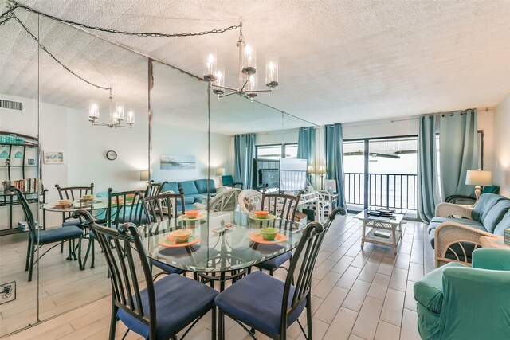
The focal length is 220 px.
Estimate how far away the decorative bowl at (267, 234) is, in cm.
160.4
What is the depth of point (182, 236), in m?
1.51
